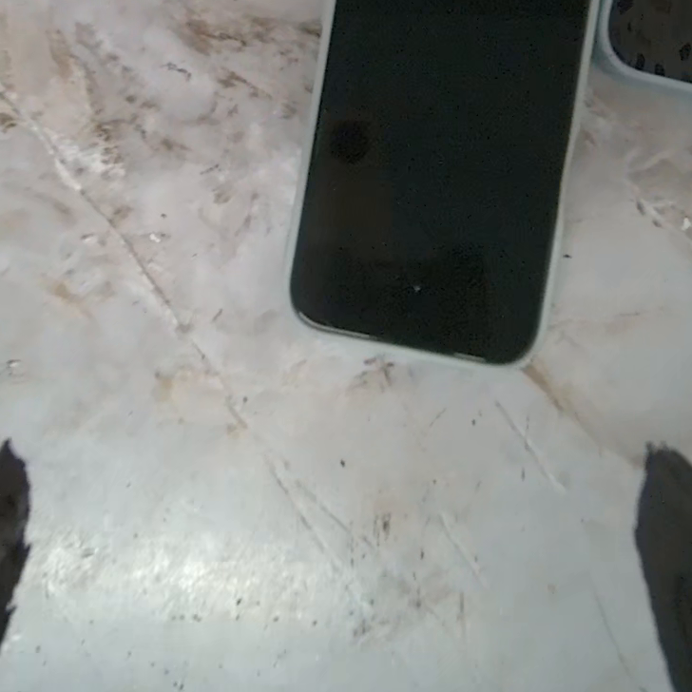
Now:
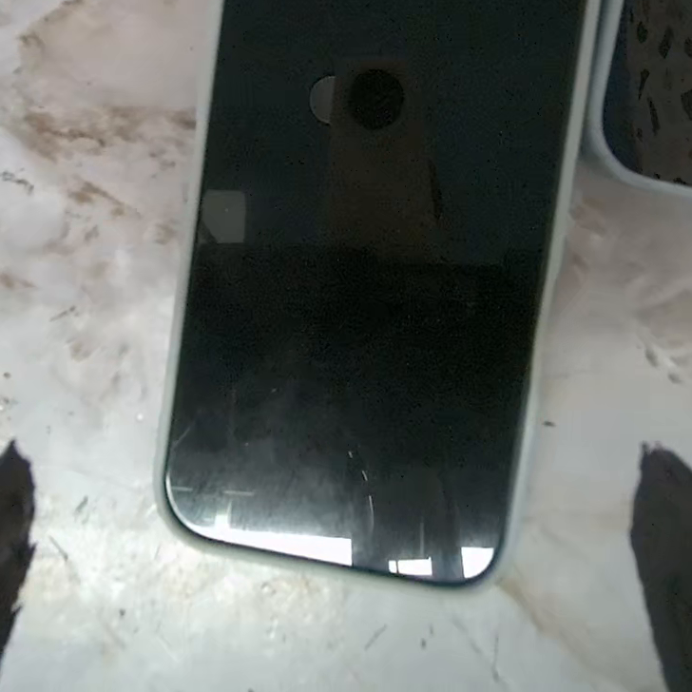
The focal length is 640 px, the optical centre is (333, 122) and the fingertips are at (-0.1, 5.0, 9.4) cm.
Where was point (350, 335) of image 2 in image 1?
[426, 184]
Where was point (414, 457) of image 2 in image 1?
[472, 272]
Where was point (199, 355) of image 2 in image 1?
[317, 196]
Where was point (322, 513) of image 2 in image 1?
[403, 313]
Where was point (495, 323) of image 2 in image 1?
[533, 177]
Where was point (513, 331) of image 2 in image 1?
[546, 179]
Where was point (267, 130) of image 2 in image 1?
[373, 36]
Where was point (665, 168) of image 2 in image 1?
[649, 66]
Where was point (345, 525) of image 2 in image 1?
[420, 321]
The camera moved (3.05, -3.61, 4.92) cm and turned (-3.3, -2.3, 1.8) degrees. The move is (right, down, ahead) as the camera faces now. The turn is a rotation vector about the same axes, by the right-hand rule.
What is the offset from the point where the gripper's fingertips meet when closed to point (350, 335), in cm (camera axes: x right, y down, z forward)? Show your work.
In image 1: (426, 184)
Lens distortion: small
With the camera's turn undone = (426, 184) rotated by (3.3, 2.3, -1.8) degrees = (453, 144)
Disparity in y = 144 - 335 = -191 px
Pixels from centre = 144 - 122 = 22 px
Depth = (focal length * move down - pixels from centre * move ahead) / disparity = (640 * (-3.61) - 22 * 4.92) / (-191) = (-2310.4 - 108.24) / (-191) = -2418.64 / (-191) = 12.7 cm
Right of the camera ≈ 0.3 cm
Down from the camera ≈ 4.0 cm
Offset = (right, down, depth) - fingertips = (0.3, 4.0, 12.7) - (-0.1, 5.0, 9.4) = (0.4, -1.0, 3.3) cm
Between the fingers? no
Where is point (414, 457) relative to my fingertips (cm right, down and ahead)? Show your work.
In image 1: (472, 272)
Lens distortion: small
With the camera's turn undone = (472, 272) rotated by (3.3, 2.3, -1.8) degrees = (501, 230)
Disparity in y = 230 - 457 = -227 px
Pixels from centre = 230 - 122 = 108 px
Depth = (focal length * move down - pixels from centre * move ahead) / disparity = (640 * (-3.61) - 108 * 4.92) / (-227) = (-2310.4 - 531.36) / (-227) = -2841.76 / (-227) = 12.5 cm
Right of the camera ≈ 1.6 cm
Down from the camera ≈ 6.1 cm
Offset = (right, down, depth) - fingertips = (1.6, 6.1, 12.5) - (-0.1, 5.0, 9.4) = (1.7, 1.1, 3.1) cm
Between the fingers? no
